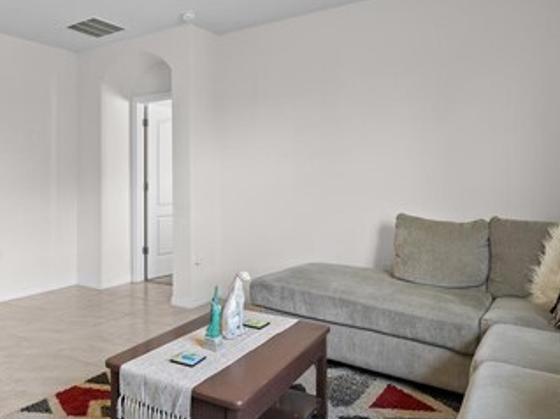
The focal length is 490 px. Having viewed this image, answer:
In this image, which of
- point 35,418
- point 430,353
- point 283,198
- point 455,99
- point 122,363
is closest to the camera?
point 122,363

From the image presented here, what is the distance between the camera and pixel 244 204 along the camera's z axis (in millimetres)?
4617

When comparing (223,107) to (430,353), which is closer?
(430,353)

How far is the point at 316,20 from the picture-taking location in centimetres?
417

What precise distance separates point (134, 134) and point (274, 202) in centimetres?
193

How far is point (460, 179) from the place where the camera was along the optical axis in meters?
3.78

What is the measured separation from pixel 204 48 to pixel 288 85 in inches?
35.8

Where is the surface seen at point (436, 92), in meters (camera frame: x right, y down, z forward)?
(1.10, -0.88, 3.81)

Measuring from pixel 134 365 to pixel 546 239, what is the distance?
2.52 m

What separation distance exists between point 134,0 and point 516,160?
9.69 ft

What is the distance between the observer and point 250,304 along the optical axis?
3.69m

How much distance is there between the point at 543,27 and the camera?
11.4ft

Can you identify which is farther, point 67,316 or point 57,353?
point 67,316

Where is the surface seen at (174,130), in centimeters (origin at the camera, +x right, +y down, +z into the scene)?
(-100, -74, 443)

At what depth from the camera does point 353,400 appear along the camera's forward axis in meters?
2.78

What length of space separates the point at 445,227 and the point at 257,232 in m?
1.65

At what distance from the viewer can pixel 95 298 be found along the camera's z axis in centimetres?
458

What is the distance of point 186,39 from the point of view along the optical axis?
14.1 feet

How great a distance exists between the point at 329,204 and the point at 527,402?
2.53 meters

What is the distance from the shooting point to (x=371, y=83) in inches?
158

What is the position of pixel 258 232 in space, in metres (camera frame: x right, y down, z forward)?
(-0.23, 0.20, 4.57)

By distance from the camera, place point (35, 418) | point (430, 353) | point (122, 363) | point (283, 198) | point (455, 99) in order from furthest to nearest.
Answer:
1. point (283, 198)
2. point (455, 99)
3. point (430, 353)
4. point (35, 418)
5. point (122, 363)

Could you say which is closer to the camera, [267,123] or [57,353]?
[57,353]
